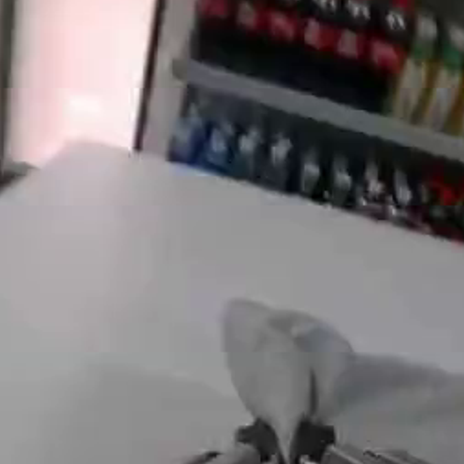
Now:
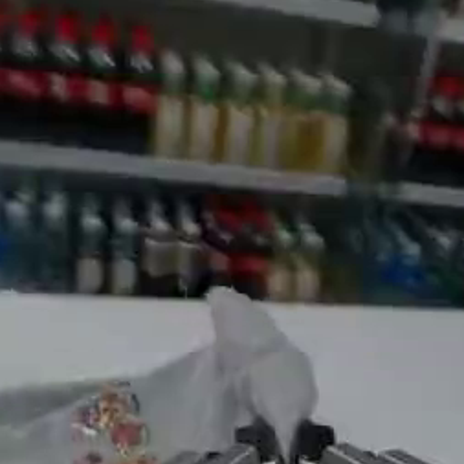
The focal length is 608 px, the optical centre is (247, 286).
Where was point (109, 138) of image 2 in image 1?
[346, 91]
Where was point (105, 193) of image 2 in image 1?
[327, 145]
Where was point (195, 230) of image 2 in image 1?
[408, 198]
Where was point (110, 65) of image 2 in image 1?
[366, 18]
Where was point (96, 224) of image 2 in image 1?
[315, 173]
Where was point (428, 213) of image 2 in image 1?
out of view
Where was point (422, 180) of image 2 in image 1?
out of view
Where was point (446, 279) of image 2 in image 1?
out of view
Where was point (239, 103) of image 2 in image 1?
out of view
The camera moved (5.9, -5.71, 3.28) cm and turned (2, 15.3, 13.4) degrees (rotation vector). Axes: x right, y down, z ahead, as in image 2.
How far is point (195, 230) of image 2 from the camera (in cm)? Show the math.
In image 1: (408, 198)
Lens distortion: small
With the camera's turn undone = (408, 198) rotated by (-2, -15.3, -13.4) degrees = (222, 207)
Parallax in x = 222 − 195 = 27 px
Pixels from centre = 222 − 247 = -25 px
Depth = (focal length × move right − pixels from centre × move ahead) / parallax = (608 × 5.9 − (-25) × 3.28) / 27 = (3587.2 − (-82)) / 27 = 3669.2 / 27 = 135.9 cm
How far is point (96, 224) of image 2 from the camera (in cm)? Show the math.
In image 1: (315, 173)
Lens distortion: small
With the camera's turn undone = (315, 173) rotated by (-2, -15.3, -13.4) degrees = (127, 200)
Parallax in x = 127 − 96 = 31 px
Pixels from centre = 127 − 247 = -120 px
Depth = (focal length × move right − pixels from centre × move ahead) / parallax = (608 × 5.9 − (-120) × 3.28) / 31 = (3587.2 − (-393.6)) / 31 = 3980.8 / 31 = 128.4 cm
